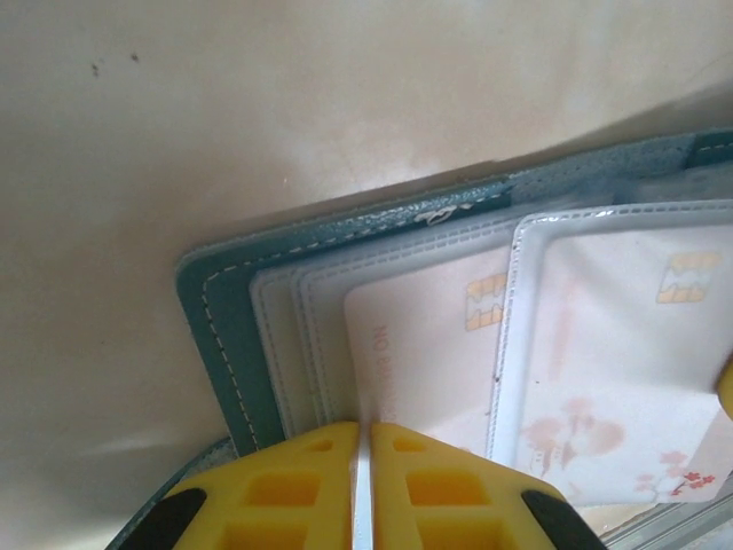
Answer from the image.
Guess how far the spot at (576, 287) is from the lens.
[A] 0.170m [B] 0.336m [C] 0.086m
C
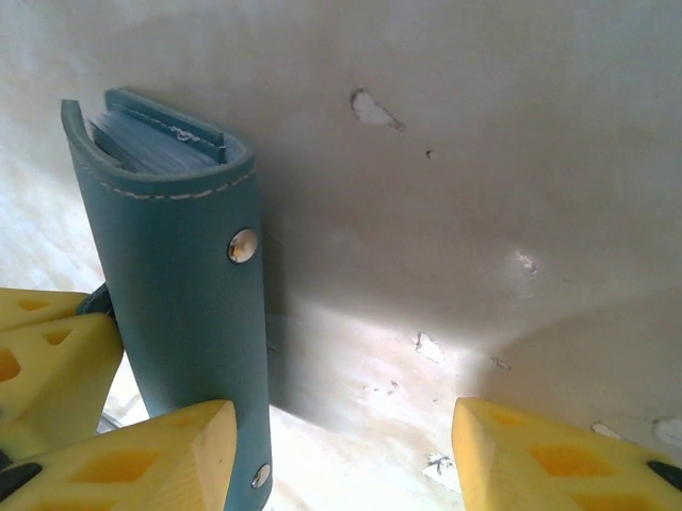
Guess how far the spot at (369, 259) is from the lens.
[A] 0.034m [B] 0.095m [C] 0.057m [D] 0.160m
B
